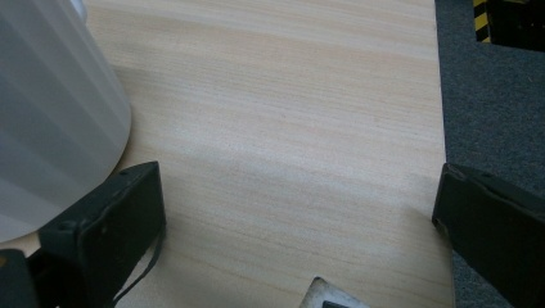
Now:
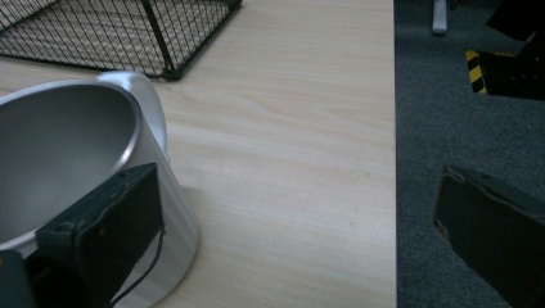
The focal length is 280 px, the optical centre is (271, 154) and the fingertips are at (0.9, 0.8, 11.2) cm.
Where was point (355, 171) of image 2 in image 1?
[379, 53]
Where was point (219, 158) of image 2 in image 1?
[176, 33]
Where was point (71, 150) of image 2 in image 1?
out of view
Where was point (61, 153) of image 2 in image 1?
out of view
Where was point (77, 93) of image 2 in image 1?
out of view
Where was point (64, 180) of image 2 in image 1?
out of view
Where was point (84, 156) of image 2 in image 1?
out of view
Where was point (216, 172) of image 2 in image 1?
[170, 50]
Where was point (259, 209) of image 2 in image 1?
[232, 97]
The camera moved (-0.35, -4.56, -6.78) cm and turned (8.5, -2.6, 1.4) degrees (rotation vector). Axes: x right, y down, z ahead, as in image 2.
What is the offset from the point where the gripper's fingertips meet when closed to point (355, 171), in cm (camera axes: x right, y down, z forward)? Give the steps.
Same point in image 1: (379, 53)
Lens distortion: small
Corrected for the turn = (379, 53) rotated by (-8.5, 2.6, -1.4) degrees = (387, 94)
Shift in y = 94 − 171 = -77 px
Pixels from centre = 94 − 154 = -60 px
Depth = (focal length × move down − pixels from centre × move ahead) ÷ shift = (280 × (-4.56) − (-60) × (-6.78)) ÷ (-77) = (-1276.8 − 406.8) ÷ (-77) = -1683.6 ÷ (-77) = 21.9 cm
Right of the camera = (x − centre x) × depth ÷ focal length = (355 − 271) × 21.9 ÷ 280 = 6.6 cm
Down from the camera = (y − centre y) × depth ÷ focal length = (171 − 154) × 21.9 ÷ 280 = 1.3 cm
Offset = (right, down, depth) − fingertips = (6.6, 1.3, 21.9) − (0.9, 0.8, 11.2) = (5.7, 0.5, 10.7) cm
If I closed now, would that point be between the fingertips? no
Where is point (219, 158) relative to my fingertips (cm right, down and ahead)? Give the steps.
Same point in image 1: (176, 33)
Lens distortion: small
Corrected for the turn = (176, 33) rotated by (-8.5, 2.6, -1.4) degrees = (192, 83)
Shift in y = 83 − 158 = -75 px
Pixels from centre = 83 − 154 = -71 px
Depth = (focal length × move down − pixels from centre × move ahead) ÷ shift = (280 × (-4.56) − (-71) × (-6.78)) ÷ (-75) = (-1276.8 − 481.38) ÷ (-75) = -1758.18 ÷ (-75) = 23.4 cm
Right of the camera = (x − centre x) × depth ÷ focal length = (219 − 271) × 23.4 ÷ 280 = -4.3 cm
Down from the camera = (y − centre y) × depth ÷ focal length = (158 − 154) × 23.4 ÷ 280 = 0.3 cm
Offset = (right, down, depth) − fingertips = (-4.3, 0.3, 23.4) − (0.9, 0.8, 11.2) = (-5.2, -0.5, 12.2) cm
If I closed now, would that point be between the fingertips? no
